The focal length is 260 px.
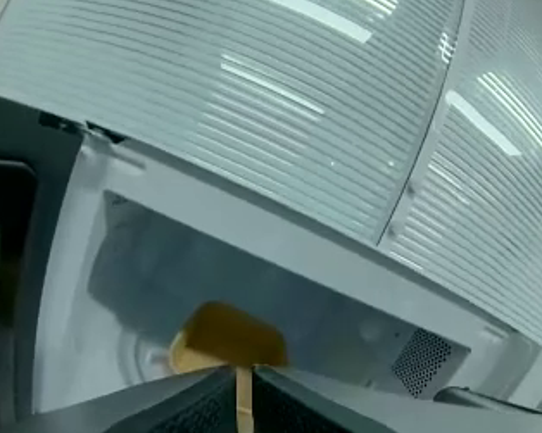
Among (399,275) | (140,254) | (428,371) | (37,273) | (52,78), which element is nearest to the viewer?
(37,273)

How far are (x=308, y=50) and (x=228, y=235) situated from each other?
516 mm

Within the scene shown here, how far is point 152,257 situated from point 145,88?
355mm

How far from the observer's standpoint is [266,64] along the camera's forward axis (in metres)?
0.49

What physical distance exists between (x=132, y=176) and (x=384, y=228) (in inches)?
20.34

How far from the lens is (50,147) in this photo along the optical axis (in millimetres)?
89

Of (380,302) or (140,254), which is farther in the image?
(140,254)

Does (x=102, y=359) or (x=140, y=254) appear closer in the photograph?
(x=102, y=359)

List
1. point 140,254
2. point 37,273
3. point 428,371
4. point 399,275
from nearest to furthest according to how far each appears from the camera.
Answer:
point 37,273, point 399,275, point 428,371, point 140,254

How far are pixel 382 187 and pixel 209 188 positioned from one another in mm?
482

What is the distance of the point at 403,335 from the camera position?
0.23 meters

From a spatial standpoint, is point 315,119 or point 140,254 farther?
point 315,119

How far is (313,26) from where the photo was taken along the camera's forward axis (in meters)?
0.49

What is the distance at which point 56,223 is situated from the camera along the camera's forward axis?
4.28 inches

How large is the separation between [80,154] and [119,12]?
593mm

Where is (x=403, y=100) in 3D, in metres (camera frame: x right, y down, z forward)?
(0.286, -0.251, 0.517)

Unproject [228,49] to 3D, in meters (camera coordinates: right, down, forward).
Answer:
(-0.081, -0.344, 0.482)

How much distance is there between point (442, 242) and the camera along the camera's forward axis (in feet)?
1.80

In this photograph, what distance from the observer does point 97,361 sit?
19.2cm

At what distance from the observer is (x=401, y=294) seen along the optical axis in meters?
0.15

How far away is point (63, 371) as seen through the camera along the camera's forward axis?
0.14m

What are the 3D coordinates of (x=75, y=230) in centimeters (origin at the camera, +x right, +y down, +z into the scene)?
(-10.6, 0.6, 11.9)

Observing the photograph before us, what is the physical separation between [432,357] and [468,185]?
0.52m
